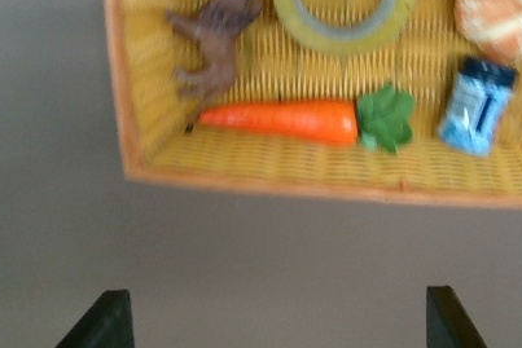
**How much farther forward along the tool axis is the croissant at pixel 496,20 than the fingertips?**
243 mm

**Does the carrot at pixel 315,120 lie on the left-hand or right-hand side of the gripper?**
right

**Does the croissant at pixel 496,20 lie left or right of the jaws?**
right

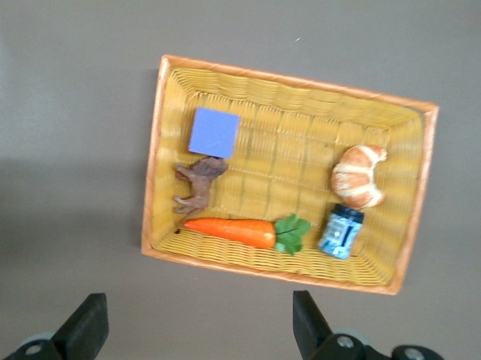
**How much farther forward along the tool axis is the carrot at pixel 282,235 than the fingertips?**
315 mm

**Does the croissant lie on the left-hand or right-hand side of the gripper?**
right

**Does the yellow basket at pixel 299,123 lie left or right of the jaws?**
right

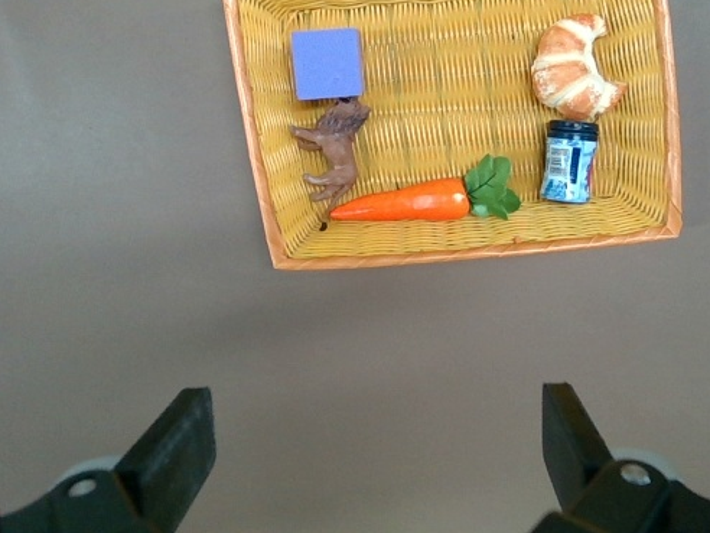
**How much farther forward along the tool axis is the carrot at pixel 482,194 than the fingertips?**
390 mm

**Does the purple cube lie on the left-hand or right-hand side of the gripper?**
left

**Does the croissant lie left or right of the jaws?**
right

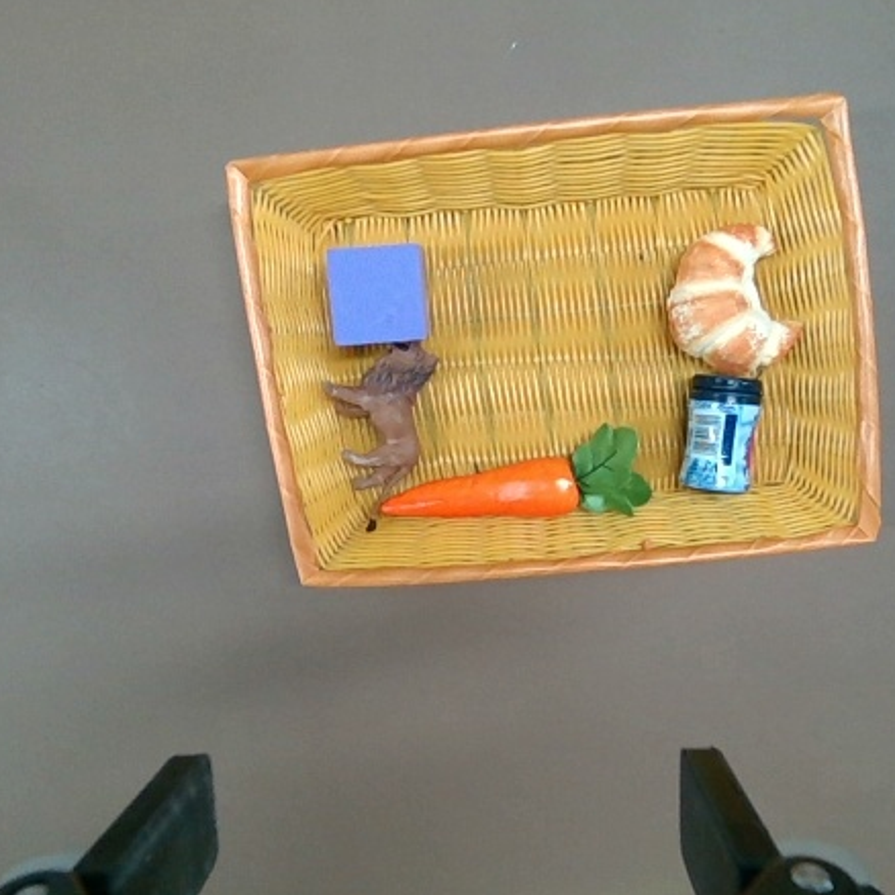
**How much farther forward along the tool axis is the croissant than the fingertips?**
367 mm

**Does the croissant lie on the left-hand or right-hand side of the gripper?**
right

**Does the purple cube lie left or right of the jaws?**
left

